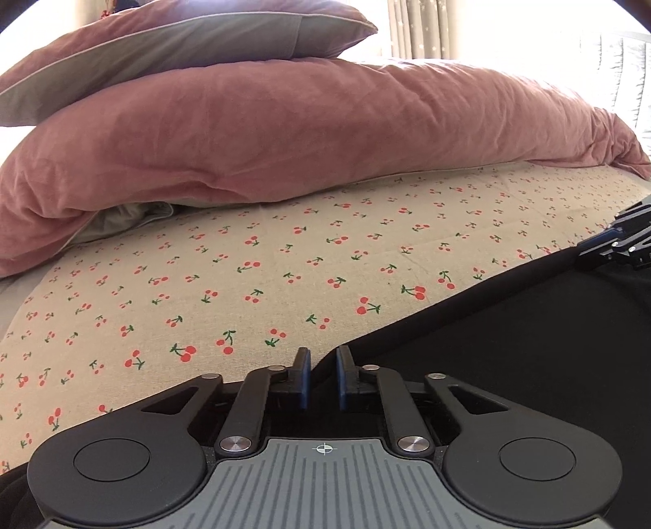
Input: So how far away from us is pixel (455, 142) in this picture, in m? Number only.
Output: 0.34
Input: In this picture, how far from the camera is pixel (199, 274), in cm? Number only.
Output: 23
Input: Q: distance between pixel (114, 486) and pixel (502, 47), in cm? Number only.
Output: 238
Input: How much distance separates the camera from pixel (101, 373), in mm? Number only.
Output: 150
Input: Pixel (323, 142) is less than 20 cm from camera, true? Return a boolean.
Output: false
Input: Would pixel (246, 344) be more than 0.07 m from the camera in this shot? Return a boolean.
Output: true
